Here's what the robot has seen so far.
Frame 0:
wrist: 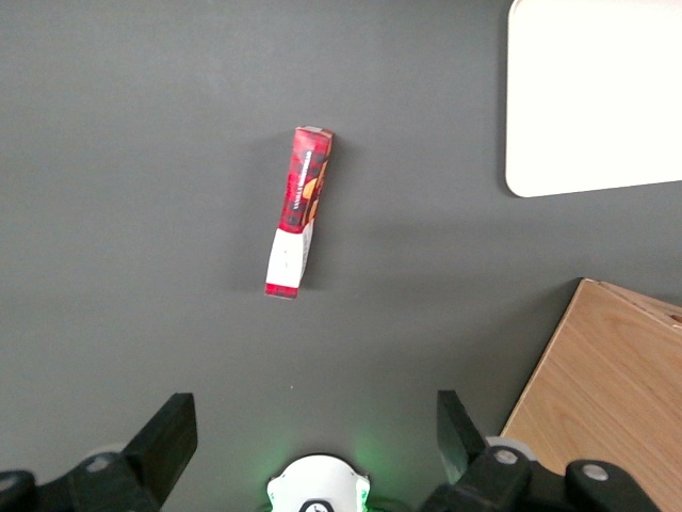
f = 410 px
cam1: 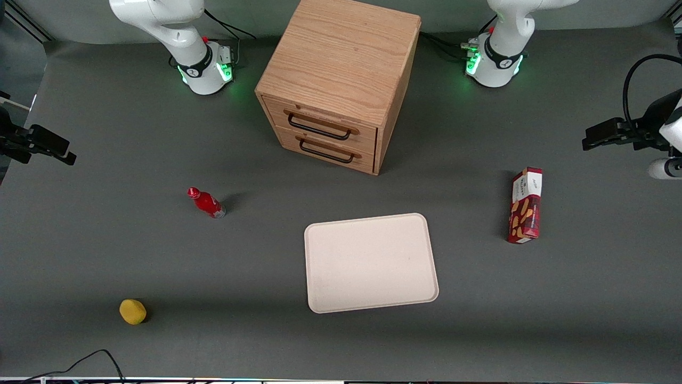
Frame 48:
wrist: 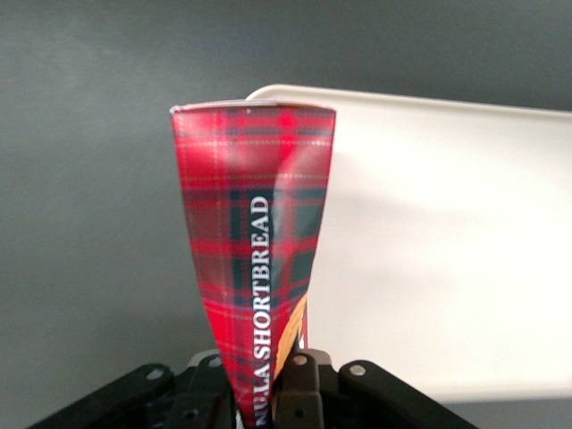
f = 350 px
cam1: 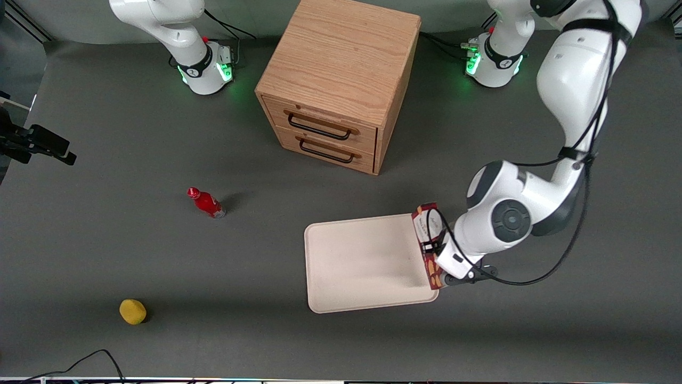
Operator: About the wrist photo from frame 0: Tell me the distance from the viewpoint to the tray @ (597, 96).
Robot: 553 mm
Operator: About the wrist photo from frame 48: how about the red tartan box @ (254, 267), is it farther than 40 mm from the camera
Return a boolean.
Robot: true
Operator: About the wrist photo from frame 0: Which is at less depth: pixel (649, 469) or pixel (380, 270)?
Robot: pixel (649, 469)
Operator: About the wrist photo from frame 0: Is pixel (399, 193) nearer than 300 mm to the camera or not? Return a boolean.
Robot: false
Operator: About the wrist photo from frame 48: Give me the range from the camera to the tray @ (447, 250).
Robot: 295 mm
